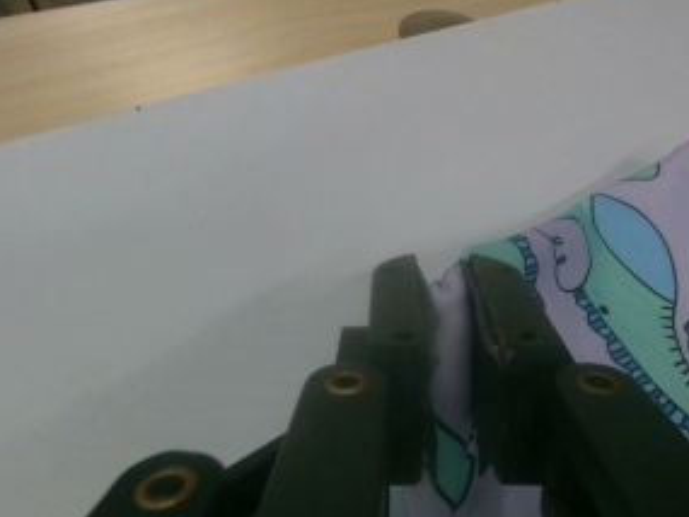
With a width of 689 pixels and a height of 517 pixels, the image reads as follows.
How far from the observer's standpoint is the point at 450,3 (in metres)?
0.277

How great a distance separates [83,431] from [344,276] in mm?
69

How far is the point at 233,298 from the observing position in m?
0.135

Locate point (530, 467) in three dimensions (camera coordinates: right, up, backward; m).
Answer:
(0.026, -0.029, -0.071)

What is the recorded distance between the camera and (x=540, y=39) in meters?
0.224

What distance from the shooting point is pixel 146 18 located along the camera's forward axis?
0.791ft

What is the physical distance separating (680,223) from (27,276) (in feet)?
0.572

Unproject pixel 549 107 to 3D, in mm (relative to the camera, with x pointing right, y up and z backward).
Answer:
(79, 58, -196)

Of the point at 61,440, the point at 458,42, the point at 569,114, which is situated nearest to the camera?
the point at 61,440

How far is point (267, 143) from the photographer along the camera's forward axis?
0.169 meters

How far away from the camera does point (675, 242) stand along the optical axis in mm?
140

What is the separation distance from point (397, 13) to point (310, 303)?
191mm

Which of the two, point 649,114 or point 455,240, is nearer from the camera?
point 455,240

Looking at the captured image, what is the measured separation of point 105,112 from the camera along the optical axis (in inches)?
8.05

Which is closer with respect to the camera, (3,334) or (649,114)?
(3,334)

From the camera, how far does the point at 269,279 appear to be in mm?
139

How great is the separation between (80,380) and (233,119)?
0.093 m

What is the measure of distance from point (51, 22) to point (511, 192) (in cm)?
20.3

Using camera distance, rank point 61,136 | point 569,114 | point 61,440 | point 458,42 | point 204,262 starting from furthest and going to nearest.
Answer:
point 458,42 > point 569,114 > point 61,136 > point 204,262 > point 61,440

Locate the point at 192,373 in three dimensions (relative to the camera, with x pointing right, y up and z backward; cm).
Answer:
(-3.4, -2.6, -12.3)

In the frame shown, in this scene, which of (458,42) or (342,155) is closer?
(342,155)

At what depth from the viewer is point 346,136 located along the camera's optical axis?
17.5cm

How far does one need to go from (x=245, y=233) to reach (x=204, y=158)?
3.2 cm
